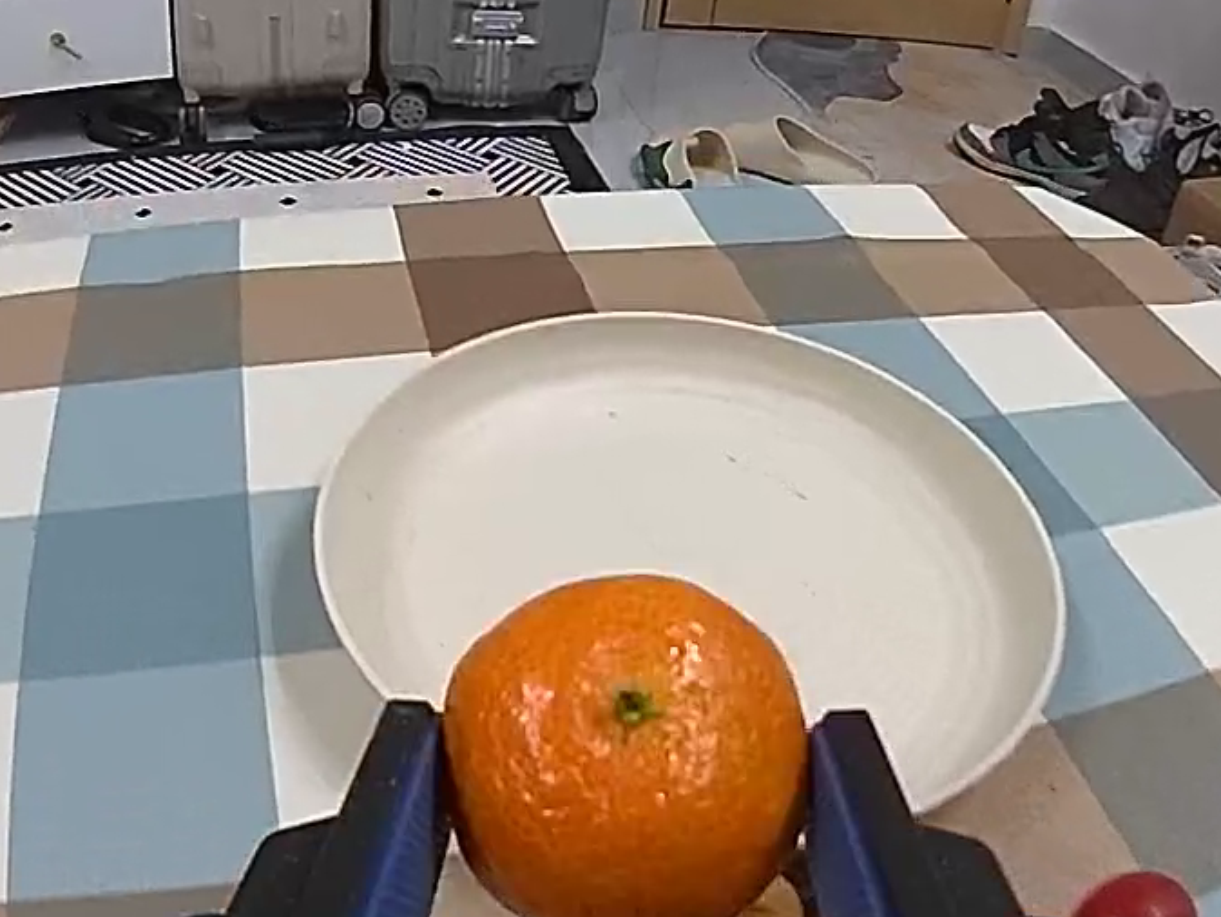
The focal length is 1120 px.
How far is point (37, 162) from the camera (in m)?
1.637
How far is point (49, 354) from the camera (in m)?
0.420
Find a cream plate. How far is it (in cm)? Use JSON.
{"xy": [750, 463], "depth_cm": 40.1}
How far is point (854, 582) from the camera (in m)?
0.357
